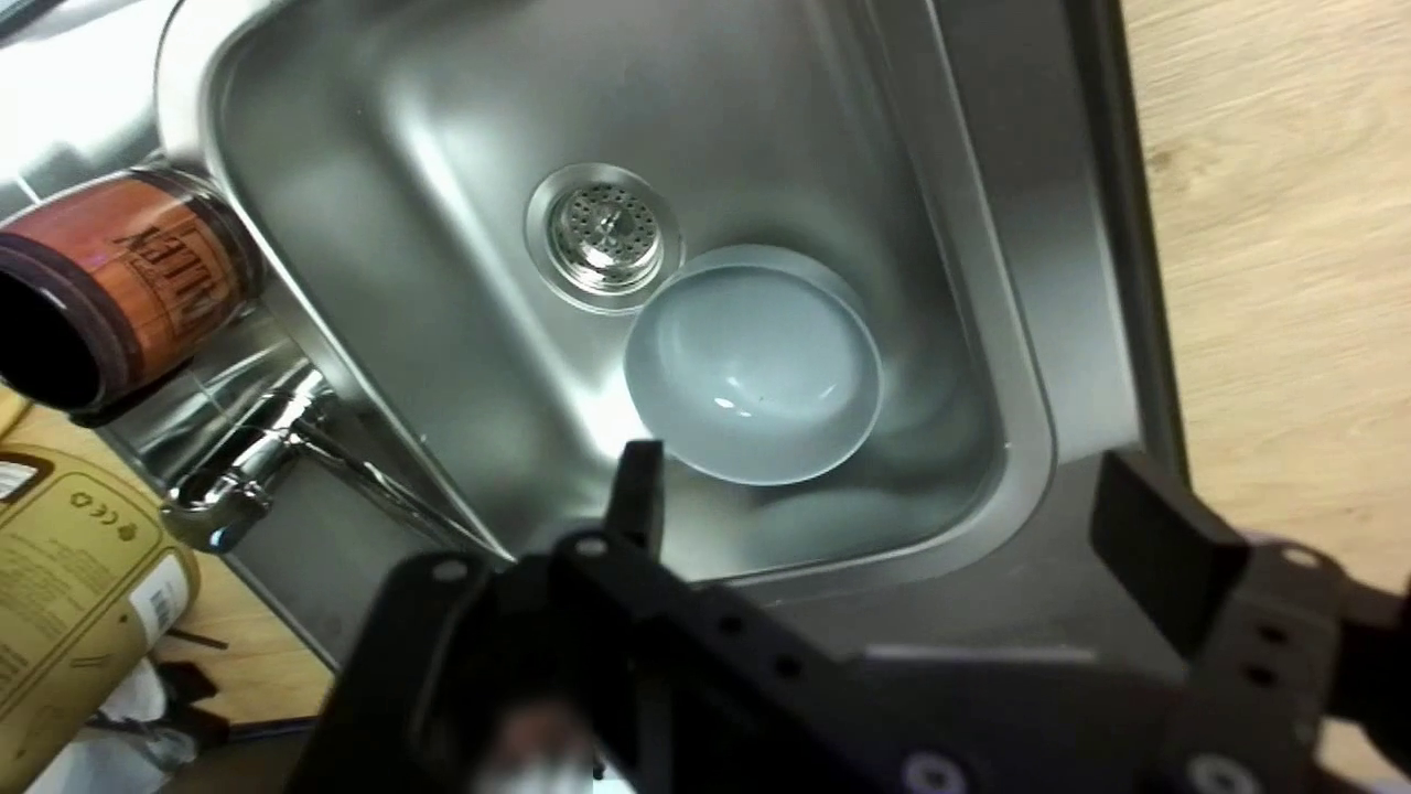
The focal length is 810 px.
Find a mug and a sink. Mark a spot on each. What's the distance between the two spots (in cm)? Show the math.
Mug: at (165, 264), depth ≈ 39.7 cm
Sink: at (751, 122), depth ≈ 49.7 cm
Gap across the image ≈ 31.0 cm
Depth gap = 49.7 - 39.7 = 10.0 cm
Straight-line distance = √(gap across the image² + depth gap²) = √(31.0² + 10.0²) = 32.6 cm
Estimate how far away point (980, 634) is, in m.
0.52
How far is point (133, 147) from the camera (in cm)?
43.1
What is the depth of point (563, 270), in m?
0.58
